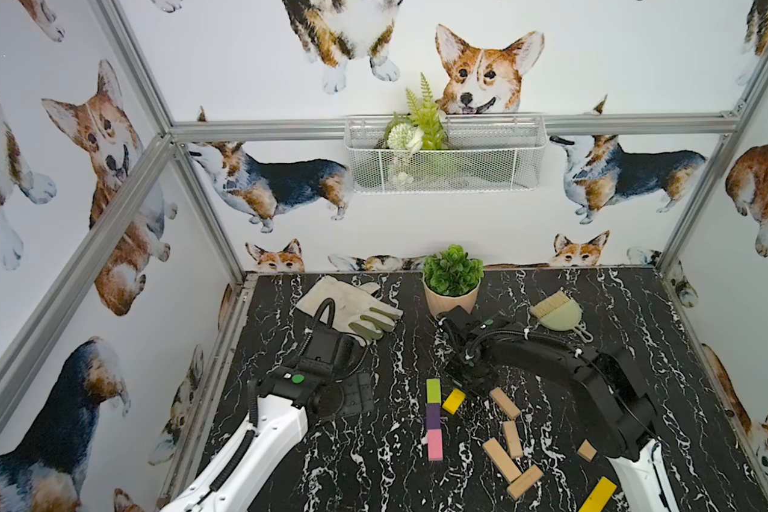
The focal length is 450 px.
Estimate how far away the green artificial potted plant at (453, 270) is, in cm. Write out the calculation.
Opposite edges: (422, 270), (484, 270)
Real size ≈ 14.3 cm
Size in pixels = 484 - 422 = 62 px
Depth = focal length × real size / size in pixels = 450 × 14.3 / 62 = 103.8 cm
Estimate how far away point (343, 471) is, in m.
0.89
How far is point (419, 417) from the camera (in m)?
0.96
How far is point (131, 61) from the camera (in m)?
0.82
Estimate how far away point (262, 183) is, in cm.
105.6
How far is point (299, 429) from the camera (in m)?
0.55
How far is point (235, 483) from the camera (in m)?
0.46
